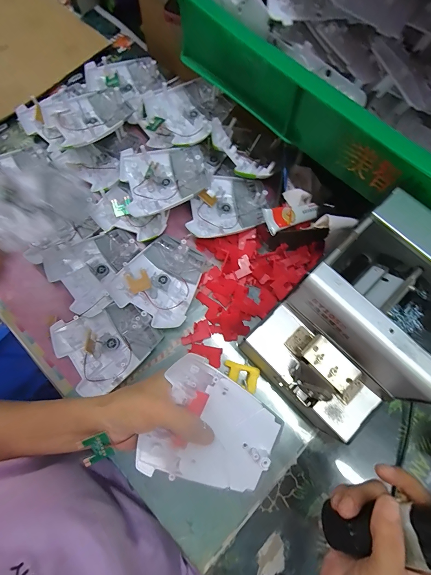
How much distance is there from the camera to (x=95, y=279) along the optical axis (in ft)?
1.173

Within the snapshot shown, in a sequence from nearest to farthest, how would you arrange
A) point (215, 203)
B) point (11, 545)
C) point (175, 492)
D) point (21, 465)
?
point (11, 545) < point (21, 465) < point (175, 492) < point (215, 203)

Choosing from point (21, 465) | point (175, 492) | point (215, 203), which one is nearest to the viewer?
point (21, 465)

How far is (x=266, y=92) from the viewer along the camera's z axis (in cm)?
37.0

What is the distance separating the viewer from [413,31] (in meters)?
0.249

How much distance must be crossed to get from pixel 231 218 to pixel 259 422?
24.6cm

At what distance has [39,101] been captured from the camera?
1.344 feet

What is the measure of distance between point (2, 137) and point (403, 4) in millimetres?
524

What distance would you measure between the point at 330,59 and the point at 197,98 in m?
0.211

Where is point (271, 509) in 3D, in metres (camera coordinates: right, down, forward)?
(0.058, 0.232, 0.299)

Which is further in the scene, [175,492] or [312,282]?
[175,492]

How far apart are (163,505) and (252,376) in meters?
0.162

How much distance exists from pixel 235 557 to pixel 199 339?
0.721ft

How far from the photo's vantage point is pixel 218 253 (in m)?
0.365

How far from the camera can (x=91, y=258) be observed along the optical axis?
1.208ft

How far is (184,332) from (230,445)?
0.471 feet

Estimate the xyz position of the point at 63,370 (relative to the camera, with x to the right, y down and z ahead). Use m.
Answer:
(-0.183, 0.100, 0.344)

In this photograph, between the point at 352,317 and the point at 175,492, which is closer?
the point at 352,317

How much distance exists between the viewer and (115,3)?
50.5 centimetres

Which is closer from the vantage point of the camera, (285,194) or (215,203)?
(285,194)

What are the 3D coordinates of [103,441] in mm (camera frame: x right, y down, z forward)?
(-94, 130, 241)

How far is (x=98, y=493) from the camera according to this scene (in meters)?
0.285

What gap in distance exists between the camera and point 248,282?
0.365 m
